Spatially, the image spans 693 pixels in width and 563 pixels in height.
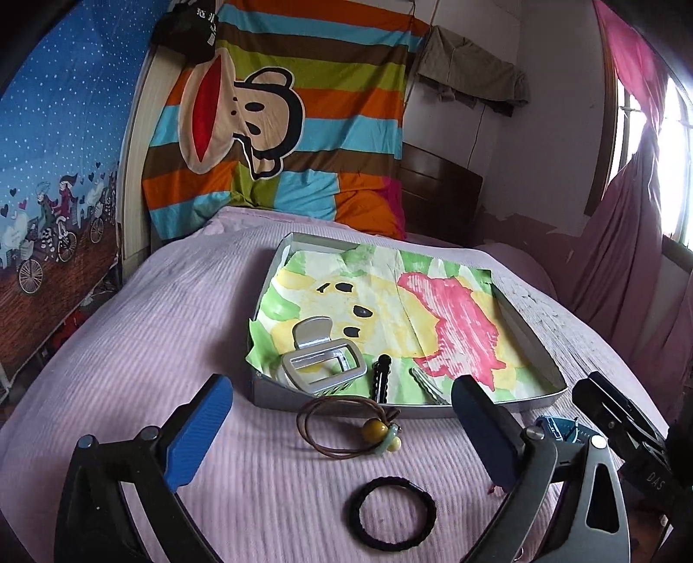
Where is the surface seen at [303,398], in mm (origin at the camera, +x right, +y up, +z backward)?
(-24, -61, -161)

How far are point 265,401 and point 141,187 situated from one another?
4.205 feet

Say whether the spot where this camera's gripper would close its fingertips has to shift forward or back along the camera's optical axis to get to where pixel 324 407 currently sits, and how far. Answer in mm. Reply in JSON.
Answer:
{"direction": "forward", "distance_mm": 39}

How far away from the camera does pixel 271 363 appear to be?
193 millimetres

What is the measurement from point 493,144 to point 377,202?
1106 mm

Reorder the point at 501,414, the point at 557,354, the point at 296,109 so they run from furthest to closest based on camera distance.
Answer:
the point at 296,109 → the point at 557,354 → the point at 501,414

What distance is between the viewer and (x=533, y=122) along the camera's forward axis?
3.478 ft

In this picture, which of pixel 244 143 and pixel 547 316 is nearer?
pixel 547 316

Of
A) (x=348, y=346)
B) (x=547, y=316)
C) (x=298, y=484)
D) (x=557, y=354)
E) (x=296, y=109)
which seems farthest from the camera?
(x=296, y=109)

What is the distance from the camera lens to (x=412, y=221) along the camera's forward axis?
5.179 ft

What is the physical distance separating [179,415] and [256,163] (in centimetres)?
128.5

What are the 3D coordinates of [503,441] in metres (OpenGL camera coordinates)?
(0.051, -0.044, -0.065)

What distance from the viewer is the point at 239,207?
102.0 centimetres

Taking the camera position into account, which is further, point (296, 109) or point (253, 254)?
point (296, 109)

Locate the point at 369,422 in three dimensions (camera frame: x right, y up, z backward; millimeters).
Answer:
(18, -82, -169)

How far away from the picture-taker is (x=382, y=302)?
12.96 inches

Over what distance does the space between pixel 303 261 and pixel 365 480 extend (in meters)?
0.27

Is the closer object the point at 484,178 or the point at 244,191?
the point at 244,191

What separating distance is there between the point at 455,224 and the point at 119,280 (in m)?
1.98

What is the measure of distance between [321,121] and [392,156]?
43.9cm

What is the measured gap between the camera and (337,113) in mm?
1167

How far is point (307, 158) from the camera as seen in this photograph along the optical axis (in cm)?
117.3

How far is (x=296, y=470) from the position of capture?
136 mm

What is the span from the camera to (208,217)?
0.99 meters

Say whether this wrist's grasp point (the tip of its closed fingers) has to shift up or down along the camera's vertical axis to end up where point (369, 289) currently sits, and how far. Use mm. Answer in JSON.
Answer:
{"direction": "up", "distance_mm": 51}

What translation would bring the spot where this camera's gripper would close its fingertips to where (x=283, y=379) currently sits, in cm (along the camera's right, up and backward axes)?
(-4.1, -1.9, -4.7)

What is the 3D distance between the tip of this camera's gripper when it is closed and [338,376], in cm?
5.5
